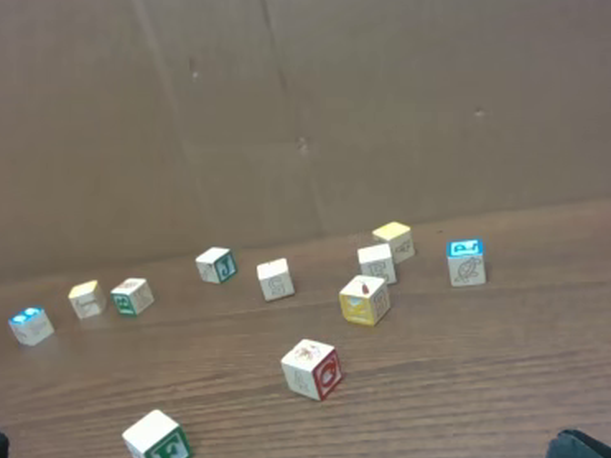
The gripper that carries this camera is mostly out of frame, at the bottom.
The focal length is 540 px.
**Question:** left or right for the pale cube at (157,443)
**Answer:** Going by the photo, left.

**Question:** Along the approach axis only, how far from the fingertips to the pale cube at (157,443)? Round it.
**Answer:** About 8 inches.

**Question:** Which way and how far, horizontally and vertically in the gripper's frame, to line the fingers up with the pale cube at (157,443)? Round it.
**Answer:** Move the gripper 3 inches left and 7 inches down.

